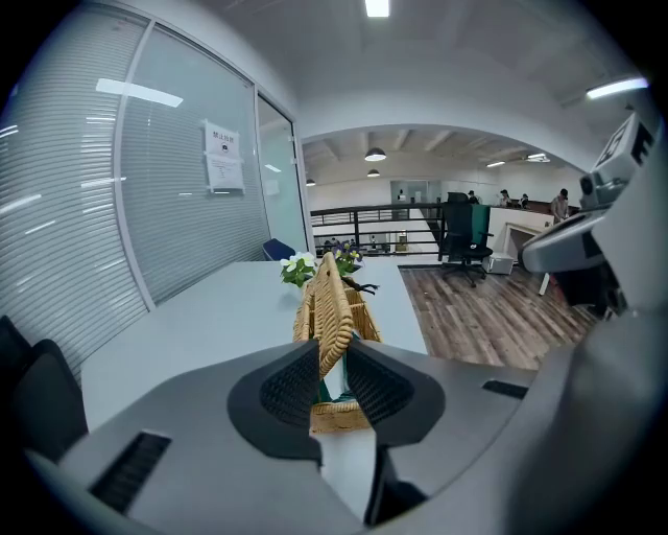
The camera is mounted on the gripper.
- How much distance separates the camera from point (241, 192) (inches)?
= 41.2
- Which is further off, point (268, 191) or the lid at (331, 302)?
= point (268, 191)
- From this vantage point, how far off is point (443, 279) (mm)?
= 2007
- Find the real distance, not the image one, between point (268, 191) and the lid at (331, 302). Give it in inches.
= 65.3
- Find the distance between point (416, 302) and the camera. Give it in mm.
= 1630
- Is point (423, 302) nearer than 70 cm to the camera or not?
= No.
